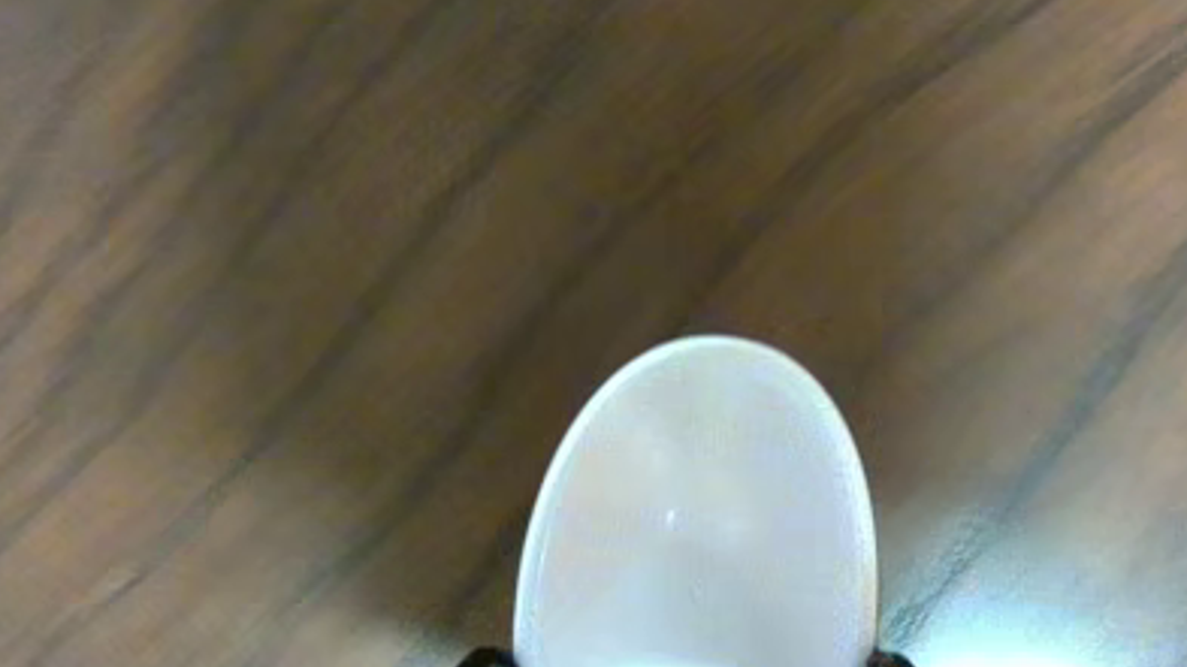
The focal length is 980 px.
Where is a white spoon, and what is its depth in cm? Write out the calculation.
Location: (699, 568)
Edges: (514, 627), (871, 627)
Apparent span = 871 - 514 = 357 px
True span: about 3.5 cm
Distance from the camera = focal length * true span / apparent span = 980 * 3.5 / 357 = 9.6 cm
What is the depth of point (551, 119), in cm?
9.0
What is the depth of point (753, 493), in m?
0.093
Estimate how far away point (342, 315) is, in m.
0.096
